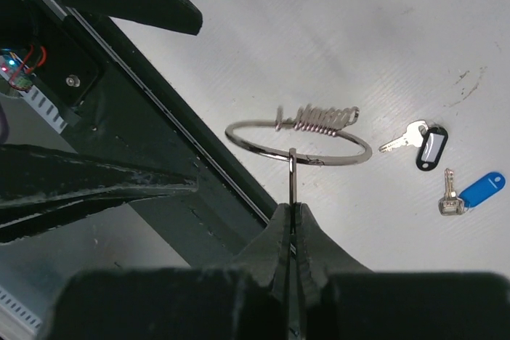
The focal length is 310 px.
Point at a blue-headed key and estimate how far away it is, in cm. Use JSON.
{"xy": [482, 189], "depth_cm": 32.1}
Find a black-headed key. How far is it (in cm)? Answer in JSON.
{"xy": [431, 146], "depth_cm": 31.2}
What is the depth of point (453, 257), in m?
0.357
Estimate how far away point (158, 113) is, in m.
0.358
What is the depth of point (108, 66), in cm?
34.7
